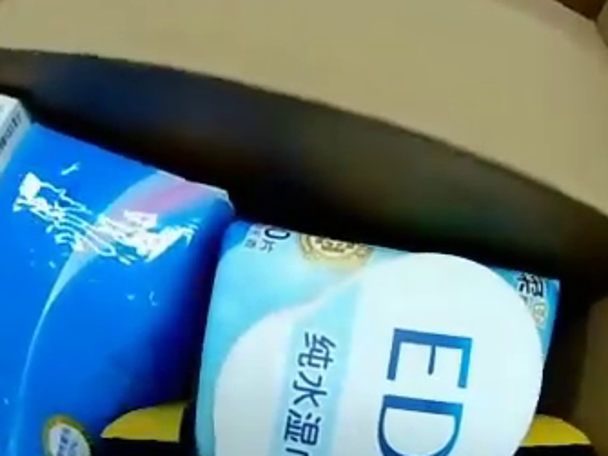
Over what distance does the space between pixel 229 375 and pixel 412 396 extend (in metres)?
0.040

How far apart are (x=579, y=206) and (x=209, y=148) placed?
10.1 cm

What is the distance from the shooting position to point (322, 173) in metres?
0.101

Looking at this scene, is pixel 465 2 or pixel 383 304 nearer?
pixel 383 304

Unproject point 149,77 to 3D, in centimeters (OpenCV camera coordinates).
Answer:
(-4.1, -4.0, 9.1)

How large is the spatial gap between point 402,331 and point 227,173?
0.230 feet

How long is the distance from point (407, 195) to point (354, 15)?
0.189 ft

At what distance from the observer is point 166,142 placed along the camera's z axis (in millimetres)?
113

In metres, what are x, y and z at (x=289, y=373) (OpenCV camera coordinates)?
(-0.003, 0.031, 0.078)

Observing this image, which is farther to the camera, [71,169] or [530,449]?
[71,169]

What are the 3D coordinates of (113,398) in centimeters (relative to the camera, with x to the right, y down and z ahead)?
(-5.2, 4.5, 8.7)

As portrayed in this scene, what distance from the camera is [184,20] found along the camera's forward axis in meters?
0.097

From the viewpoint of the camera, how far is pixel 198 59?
8.8 centimetres

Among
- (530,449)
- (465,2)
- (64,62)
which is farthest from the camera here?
(465,2)

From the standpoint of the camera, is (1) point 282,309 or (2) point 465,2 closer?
(1) point 282,309

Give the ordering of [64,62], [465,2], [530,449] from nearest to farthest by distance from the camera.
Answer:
[530,449]
[64,62]
[465,2]

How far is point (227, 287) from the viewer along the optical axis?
0.302ft

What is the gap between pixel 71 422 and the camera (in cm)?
8.1

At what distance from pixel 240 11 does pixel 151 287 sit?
8.3 cm

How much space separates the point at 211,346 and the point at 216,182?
5.6 centimetres

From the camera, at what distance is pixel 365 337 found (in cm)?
7.8

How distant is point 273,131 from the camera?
94mm

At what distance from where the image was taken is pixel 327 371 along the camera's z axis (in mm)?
77
